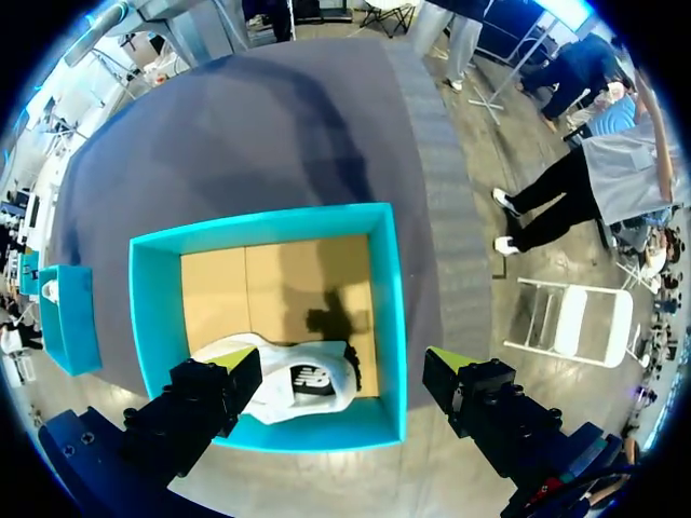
(1) Distance from point <421, 154> to point <278, 73>, in m? Number only.
Solution: 0.418
(2) Depth to point <190, 318>, please. Report lengths in m. Number only.
Solution: 0.352
(3) is point <259, 195> behind point <244, 431> depth-wise
(yes/no)
Solution: Yes.
(4) What depth does the camera see point <278, 73> at, in m? Number only.
Solution: 0.412
(5) How much distance separates the camera from point <212, 160>, in m? Number only.
Solution: 0.385
(6) Give an estimate of the distance between point <259, 195> and point <212, 160>. Report lengths in m. Number only.
Solution: 0.155
(7) how far between point <244, 431> and point <230, 283>
Report lengths in m. Number only.
Solution: 0.248
